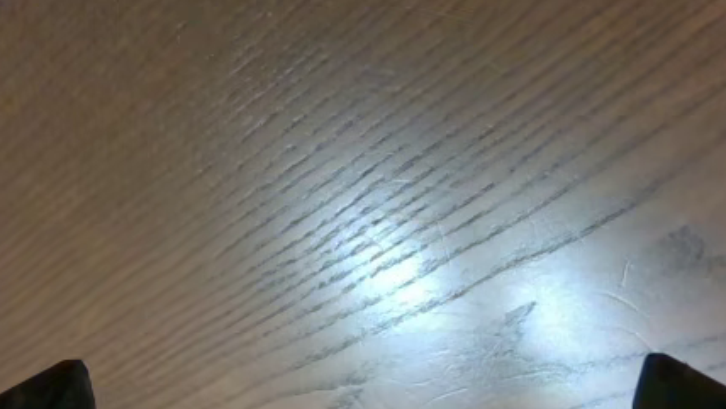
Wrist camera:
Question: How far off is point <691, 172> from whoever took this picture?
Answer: 17.2 centimetres

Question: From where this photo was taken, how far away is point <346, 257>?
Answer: 19.3 centimetres

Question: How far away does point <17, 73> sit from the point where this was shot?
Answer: 17.2 centimetres

